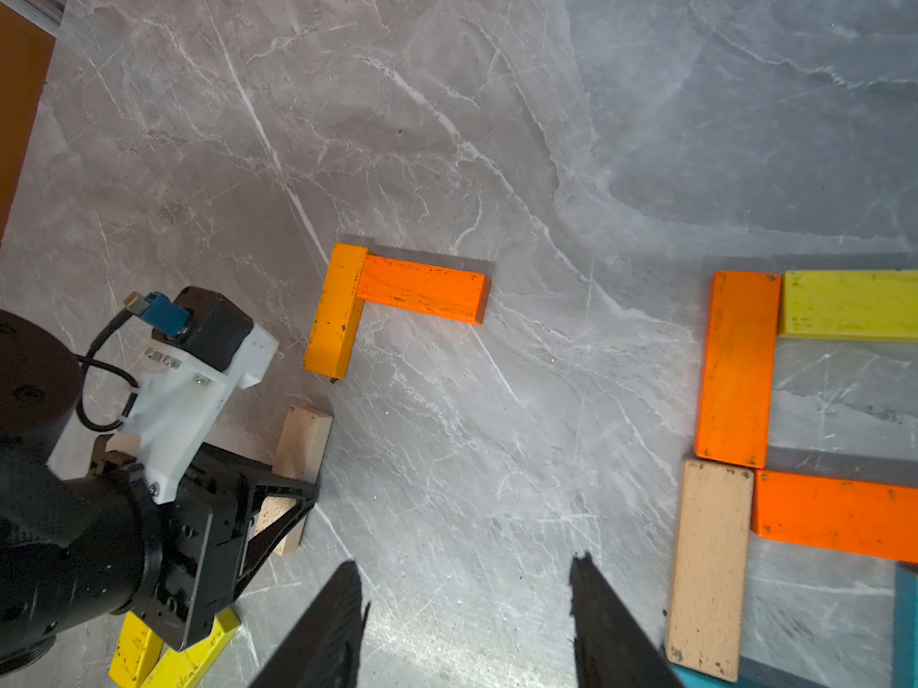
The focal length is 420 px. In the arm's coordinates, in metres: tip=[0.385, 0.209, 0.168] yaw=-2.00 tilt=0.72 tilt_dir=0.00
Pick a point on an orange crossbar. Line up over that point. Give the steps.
Orange crossbar: at (887, 522)
Spot straight below the gripper: (561, 492)
Offset right in the image ≈ 0.141 m
Offset up in the image ≈ -0.003 m
Image right, in the arm's axes = (cos(yaw), sin(yaw)) = (cos(-2.00), sin(-2.00)) = (-0.416, -0.909)
Image up, in the arm's axes = (-sin(yaw), cos(yaw)) = (0.909, -0.416)
Move = offset right * image right + offset up * image up = 0.141 * (-0.416, -0.909) + (-0.003) * (0.909, -0.416) = (-0.061, -0.127) m
Target = tip + move = (0.385, 0.209) + (-0.061, -0.127) = (0.324, 0.082) m
Distance to move = sqrt((-0.061)^2 + (-0.127)^2) = 0.141 m
Lined up to begin with (within 0.02 m)? 0.141 >= 0.02, so no
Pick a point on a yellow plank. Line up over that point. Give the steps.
Yellow plank: at (913, 306)
Spot straight below the gripper: (561, 492)
Offset right in the image ≈ 0.162 m
Offset up in the image ≈ 0.086 m
Image right, in the arm's axes = (cos(yaw), sin(yaw)) = (cos(-2.00), sin(-2.00)) = (-0.416, -0.909)
Image up, in the arm's axes = (-sin(yaw), cos(yaw)) = (0.909, -0.416)
Move = offset right * image right + offset up * image up = 0.162 * (-0.416, -0.909) + 0.086 * (0.909, -0.416) = (0.011, -0.183) m
Target = tip + move = (0.385, 0.209) + (0.011, -0.183) = (0.396, 0.026) m
Distance to move = sqrt(0.011^2 + (-0.183)^2) = 0.183 m
Lined up to begin with (within 0.02 m)? 0.183 >= 0.02, so no
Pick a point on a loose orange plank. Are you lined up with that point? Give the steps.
Loose orange plank: at (423, 288)
Spot straight below the gripper: (561, 492)
Offset right in the image ≈ -0.083 m
Offset up in the image ≈ 0.118 m
Image right, in the arm's axes = (cos(yaw), sin(yaw)) = (cos(-2.00), sin(-2.00)) = (-0.416, -0.909)
Image up, in the arm's axes = (-sin(yaw), cos(yaw)) = (0.909, -0.416)
Move = offset right * image right + offset up * image up = -0.083 * (-0.416, -0.909) + 0.118 * (0.909, -0.416) = (0.142, 0.026) m
Target = tip + move = (0.385, 0.209) + (0.142, 0.026) = (0.527, 0.235) m
Distance to move = sqrt(0.142^2 + 0.026^2) = 0.144 m
Lined up (within 0.02 m)? 0.144 >= 0.02, so no
